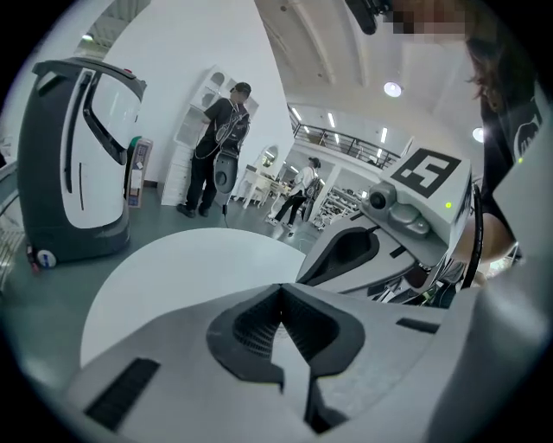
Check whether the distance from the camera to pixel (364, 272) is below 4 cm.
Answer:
no
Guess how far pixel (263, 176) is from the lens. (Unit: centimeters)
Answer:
285.3 cm
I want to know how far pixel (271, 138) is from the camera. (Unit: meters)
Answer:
2.758 m
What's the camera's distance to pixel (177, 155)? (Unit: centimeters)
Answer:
115.8 cm
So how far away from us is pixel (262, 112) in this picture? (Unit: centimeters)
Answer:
212.9 cm
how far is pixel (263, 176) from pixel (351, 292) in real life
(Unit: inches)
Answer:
117.4 in
